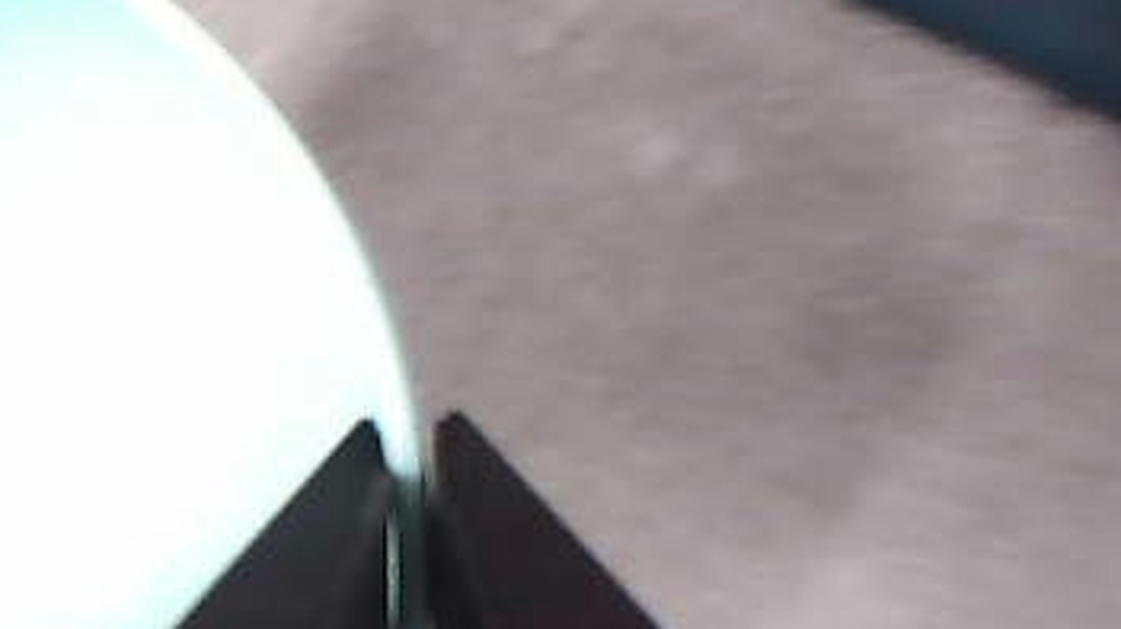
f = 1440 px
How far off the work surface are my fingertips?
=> about 12.2 centimetres
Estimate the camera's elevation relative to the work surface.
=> about 24.6 centimetres
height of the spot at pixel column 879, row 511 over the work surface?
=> about 0.0 centimetres
